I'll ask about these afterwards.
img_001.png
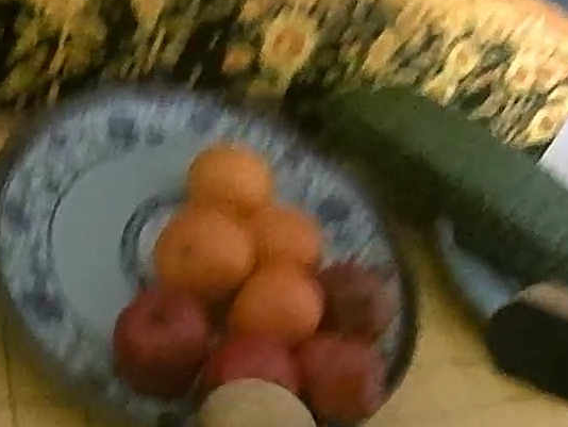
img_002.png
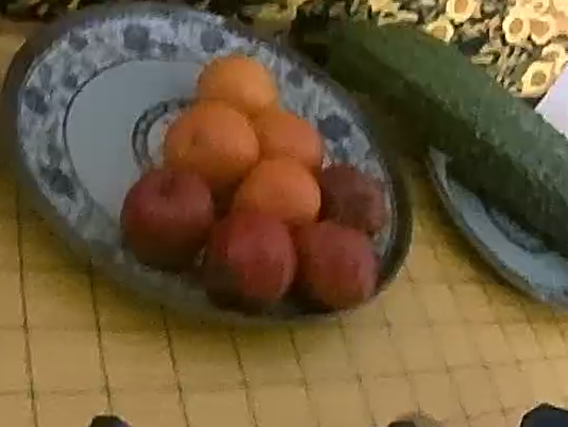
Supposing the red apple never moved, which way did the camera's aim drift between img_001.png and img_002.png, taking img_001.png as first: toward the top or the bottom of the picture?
The bottom.
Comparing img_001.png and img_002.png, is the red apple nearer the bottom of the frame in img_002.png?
No.
